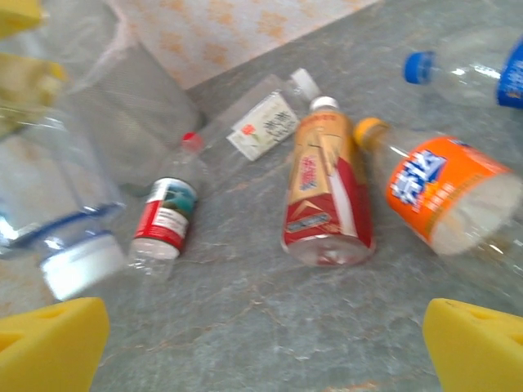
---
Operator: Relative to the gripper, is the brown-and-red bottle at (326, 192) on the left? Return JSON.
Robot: {"result": false}
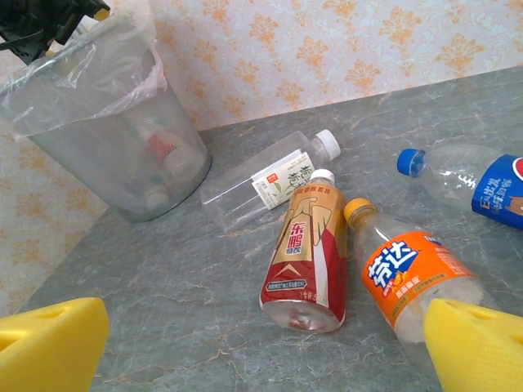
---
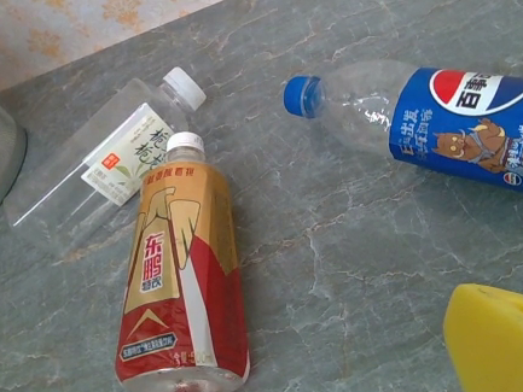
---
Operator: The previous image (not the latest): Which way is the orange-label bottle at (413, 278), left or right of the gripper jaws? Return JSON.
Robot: {"result": "right"}
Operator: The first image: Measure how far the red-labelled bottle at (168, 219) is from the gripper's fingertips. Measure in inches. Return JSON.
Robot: {"result_in": 12.8}
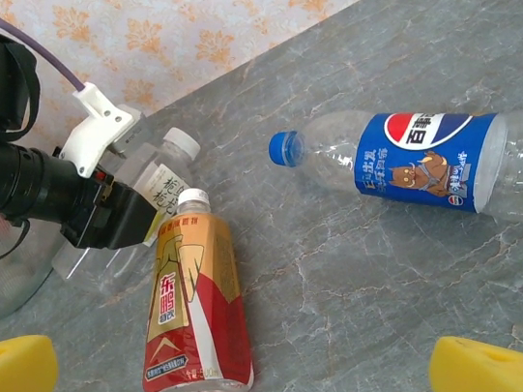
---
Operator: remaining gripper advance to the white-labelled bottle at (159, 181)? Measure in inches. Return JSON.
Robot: {"result_in": 11.4}
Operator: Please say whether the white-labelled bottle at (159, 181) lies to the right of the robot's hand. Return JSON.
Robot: {"result": false}
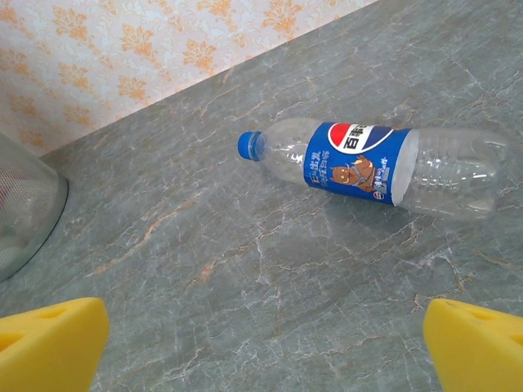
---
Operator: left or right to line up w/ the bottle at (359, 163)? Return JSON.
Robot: {"result": "right"}
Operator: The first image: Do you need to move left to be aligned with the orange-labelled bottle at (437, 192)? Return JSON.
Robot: {"result": false}
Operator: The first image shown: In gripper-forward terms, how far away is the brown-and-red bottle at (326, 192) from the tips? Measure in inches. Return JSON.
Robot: {"result_in": 6.4}
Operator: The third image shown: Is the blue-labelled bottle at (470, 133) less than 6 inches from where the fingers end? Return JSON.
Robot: {"result": false}
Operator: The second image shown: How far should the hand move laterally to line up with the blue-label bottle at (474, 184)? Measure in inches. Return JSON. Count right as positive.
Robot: {"right_in": 7.2}
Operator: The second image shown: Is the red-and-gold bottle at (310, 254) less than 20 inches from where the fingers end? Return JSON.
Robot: {"result": true}
